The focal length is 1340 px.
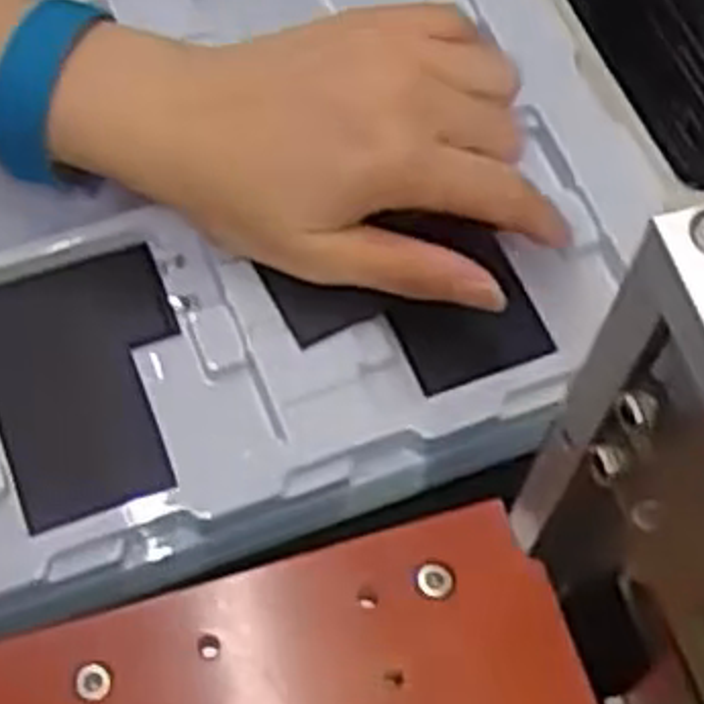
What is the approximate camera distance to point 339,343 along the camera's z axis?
0.438 m

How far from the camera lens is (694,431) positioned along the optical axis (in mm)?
247

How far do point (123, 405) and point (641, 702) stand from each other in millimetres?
199

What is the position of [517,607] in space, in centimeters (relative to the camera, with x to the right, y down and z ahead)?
(4.0, 6.2, 32.8)

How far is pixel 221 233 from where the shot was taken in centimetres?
43.8

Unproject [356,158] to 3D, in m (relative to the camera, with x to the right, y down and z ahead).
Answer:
(0.001, -0.059, 0.406)

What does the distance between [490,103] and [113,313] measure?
5.68 inches

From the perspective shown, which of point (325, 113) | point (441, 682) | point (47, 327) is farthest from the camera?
point (47, 327)

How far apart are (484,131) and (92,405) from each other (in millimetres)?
155

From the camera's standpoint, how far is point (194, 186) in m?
0.431

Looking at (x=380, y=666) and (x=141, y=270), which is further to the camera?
(x=141, y=270)

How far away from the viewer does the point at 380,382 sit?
1.428 ft

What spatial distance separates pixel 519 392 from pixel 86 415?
14.1 centimetres

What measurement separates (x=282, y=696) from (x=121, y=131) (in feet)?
0.631

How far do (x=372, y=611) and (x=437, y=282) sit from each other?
0.125 m

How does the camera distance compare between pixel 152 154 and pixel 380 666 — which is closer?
pixel 380 666

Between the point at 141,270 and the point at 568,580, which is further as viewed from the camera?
the point at 141,270

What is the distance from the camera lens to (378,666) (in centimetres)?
32.6

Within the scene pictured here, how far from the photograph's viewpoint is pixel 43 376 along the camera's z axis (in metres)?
0.444

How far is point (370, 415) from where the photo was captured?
16.72 inches

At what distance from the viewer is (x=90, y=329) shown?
1.482 feet

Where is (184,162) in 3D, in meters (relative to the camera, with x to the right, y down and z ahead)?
(-0.053, -0.060, 0.425)

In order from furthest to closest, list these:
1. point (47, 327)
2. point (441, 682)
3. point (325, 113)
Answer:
point (47, 327), point (325, 113), point (441, 682)
